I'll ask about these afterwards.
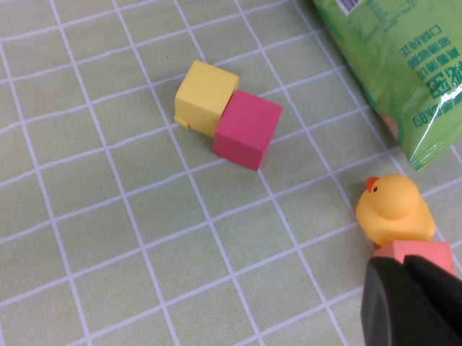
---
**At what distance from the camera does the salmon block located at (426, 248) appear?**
approximately 0.273 meters

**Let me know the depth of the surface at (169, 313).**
approximately 0.284 meters

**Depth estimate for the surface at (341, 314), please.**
approximately 0.290 meters

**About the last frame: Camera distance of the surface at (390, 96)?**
approximately 0.326 meters

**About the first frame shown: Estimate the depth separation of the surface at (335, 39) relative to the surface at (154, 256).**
approximately 0.062 meters

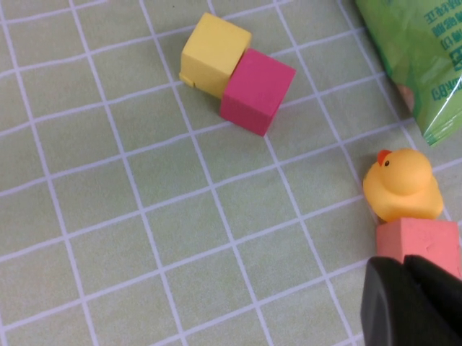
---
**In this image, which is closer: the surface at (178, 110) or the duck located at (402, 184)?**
the duck located at (402, 184)

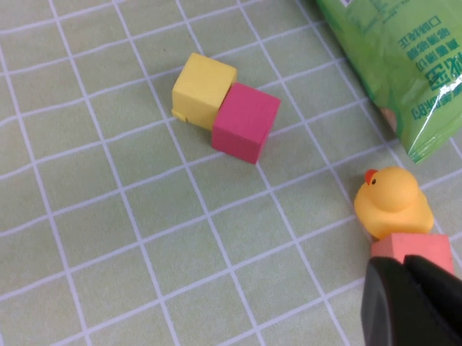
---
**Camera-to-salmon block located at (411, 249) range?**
approximately 0.270 meters

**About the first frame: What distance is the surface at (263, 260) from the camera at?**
approximately 0.301 meters

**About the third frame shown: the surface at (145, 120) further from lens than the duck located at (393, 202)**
yes

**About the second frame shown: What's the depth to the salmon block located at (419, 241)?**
approximately 0.264 meters

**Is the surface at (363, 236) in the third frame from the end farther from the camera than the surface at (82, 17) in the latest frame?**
no

